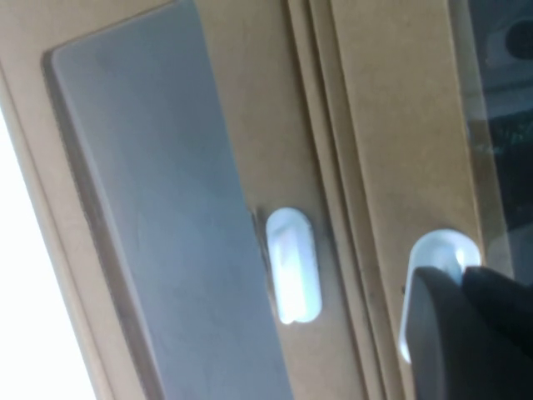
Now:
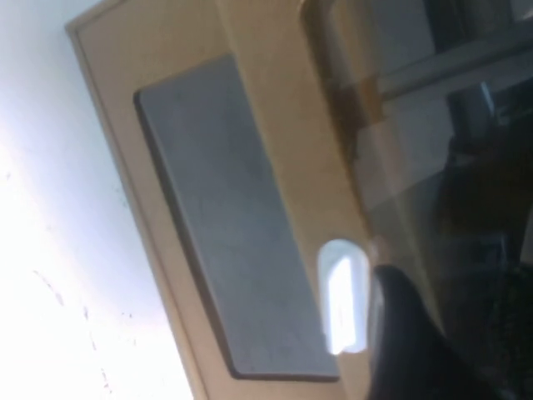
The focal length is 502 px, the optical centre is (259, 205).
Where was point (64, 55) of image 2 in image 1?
out of view
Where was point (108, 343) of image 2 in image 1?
out of view
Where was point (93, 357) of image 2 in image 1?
out of view
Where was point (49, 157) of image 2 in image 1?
out of view
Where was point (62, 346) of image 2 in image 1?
out of view
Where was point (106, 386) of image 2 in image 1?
out of view
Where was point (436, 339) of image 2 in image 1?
on the gripper
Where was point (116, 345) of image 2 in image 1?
out of view
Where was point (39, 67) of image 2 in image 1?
out of view
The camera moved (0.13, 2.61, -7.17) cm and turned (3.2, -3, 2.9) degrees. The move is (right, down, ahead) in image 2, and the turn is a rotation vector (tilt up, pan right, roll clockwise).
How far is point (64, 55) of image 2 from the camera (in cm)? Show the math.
Same point in image 1: out of view, so can't triangulate
Depth ≈ 29.2 cm
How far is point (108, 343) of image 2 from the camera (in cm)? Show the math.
Same point in image 1: out of view, so can't triangulate
Depth ≈ 27.9 cm
